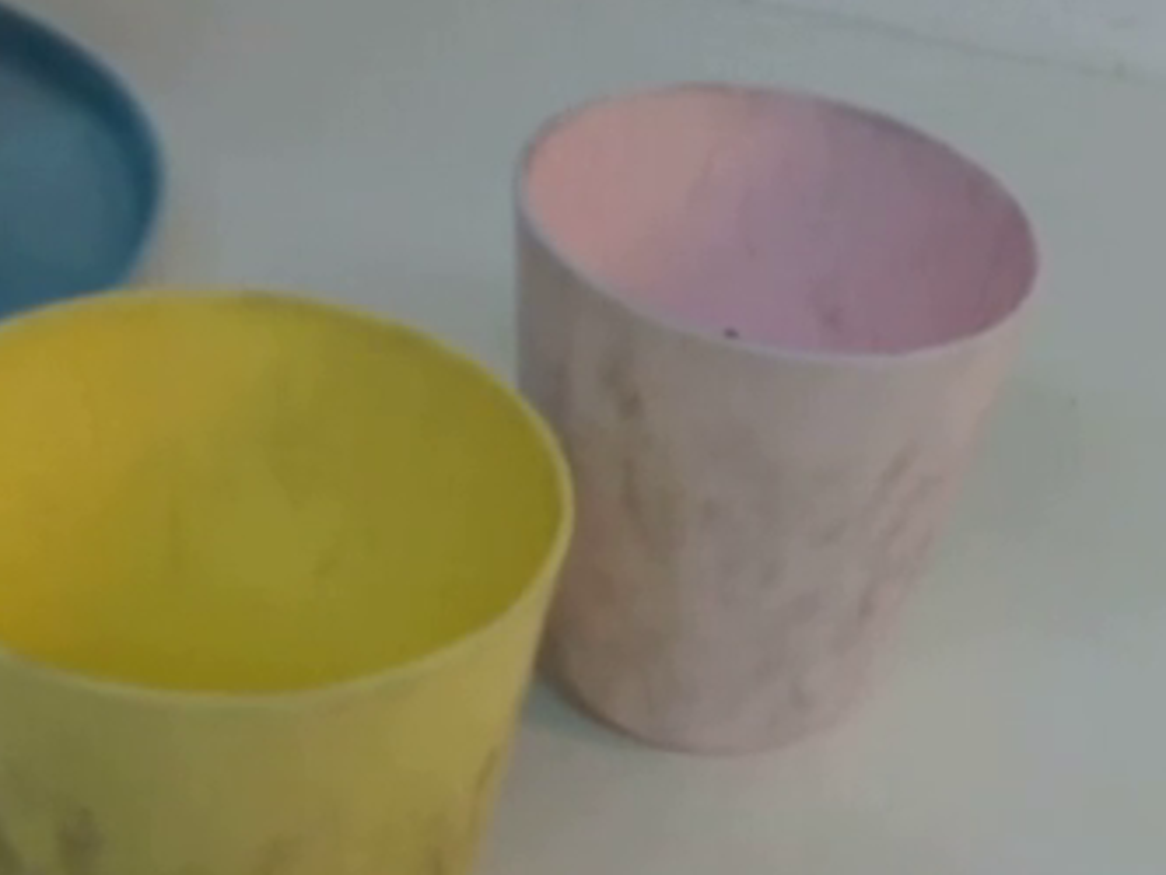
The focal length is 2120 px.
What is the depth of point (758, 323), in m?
0.358
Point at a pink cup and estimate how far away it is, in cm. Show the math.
Location: (772, 288)
Edge pixels: (777, 92), (777, 743)
Size in the image = 743 - 92 = 651 px
Actual size ≈ 10.5 cm
Distance = focal length * actual size / size in the image = 2120 * 10.5 / 651 = 34.2 cm
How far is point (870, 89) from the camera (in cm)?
55.4
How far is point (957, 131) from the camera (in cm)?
54.3
